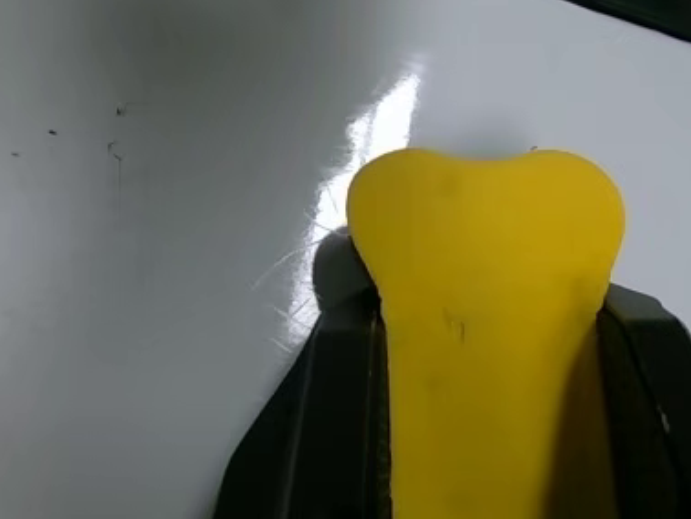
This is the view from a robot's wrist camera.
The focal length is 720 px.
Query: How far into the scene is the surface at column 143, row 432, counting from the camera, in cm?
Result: about 9.8 centimeters
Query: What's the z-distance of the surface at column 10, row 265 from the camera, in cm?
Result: about 9.9 centimeters
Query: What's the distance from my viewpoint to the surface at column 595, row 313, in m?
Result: about 0.088 meters
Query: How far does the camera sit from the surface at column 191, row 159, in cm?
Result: about 10.6 centimeters
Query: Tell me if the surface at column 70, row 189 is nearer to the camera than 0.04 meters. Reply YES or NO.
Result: NO
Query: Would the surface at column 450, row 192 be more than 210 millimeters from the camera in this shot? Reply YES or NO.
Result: NO
